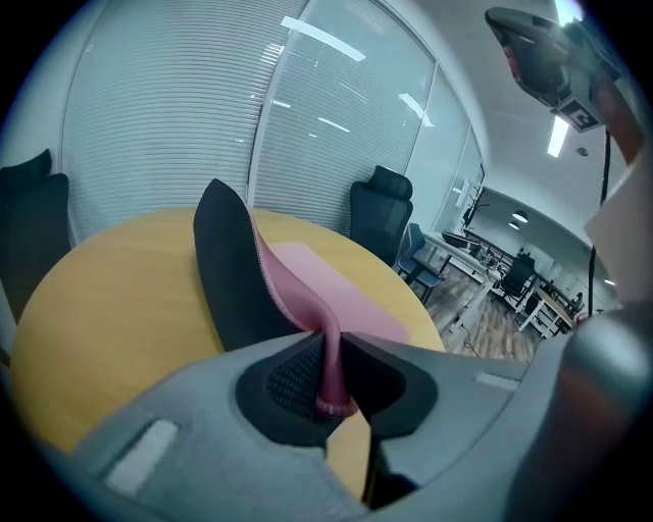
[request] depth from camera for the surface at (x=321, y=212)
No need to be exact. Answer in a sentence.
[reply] In this image, the depth of the surface at (x=321, y=212) is roughly 0.96 meters.
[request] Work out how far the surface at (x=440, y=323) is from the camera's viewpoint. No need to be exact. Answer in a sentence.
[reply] The distance from the camera to the surface at (x=440, y=323) comes out to 1.47 meters.
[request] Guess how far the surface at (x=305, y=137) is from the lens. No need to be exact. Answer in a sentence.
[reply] From the lens, the surface at (x=305, y=137) is about 0.67 meters away.
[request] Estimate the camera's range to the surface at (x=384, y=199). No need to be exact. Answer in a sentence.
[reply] The surface at (x=384, y=199) is at a depth of 1.02 meters.
